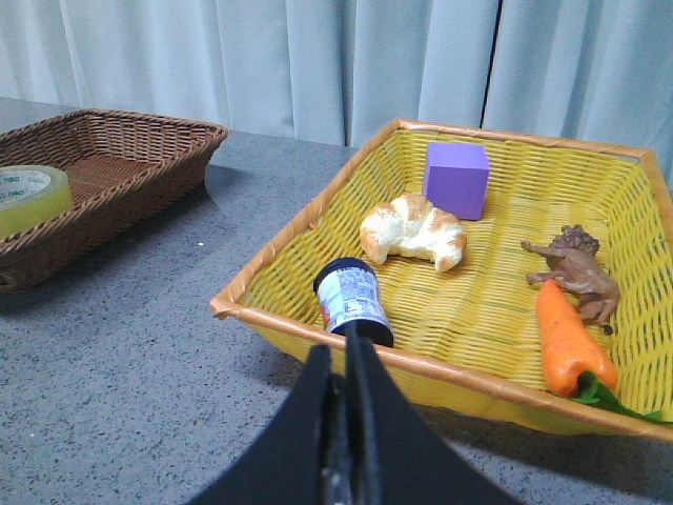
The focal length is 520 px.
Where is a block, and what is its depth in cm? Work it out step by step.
Location: (454, 179)
Opposite edges: (424, 175), (487, 184)
Size in the image = sqrt((487 - 424)^2 + (184 - 175)^2) = 64 px
Physical size ≈ 6.4 cm
Depth = focal length * physical size / size in the image = 520 * 6.4 / 64 = 52.0 cm
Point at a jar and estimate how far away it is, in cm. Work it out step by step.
Location: (352, 300)
Opposite edges: (322, 314), (379, 298)
Size in the image = sqrt((379 - 322)^2 + (314 - 298)^2) = 59 px
Physical size ≈ 4.1 cm
Depth = focal length * physical size / size in the image = 520 * 4.1 / 59 = 36.1 cm
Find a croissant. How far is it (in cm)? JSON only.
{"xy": [412, 230], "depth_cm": 47.1}
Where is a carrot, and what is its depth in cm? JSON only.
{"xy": [568, 337], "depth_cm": 33.7}
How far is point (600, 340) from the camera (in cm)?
38.9
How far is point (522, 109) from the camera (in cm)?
69.1
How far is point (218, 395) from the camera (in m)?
0.35
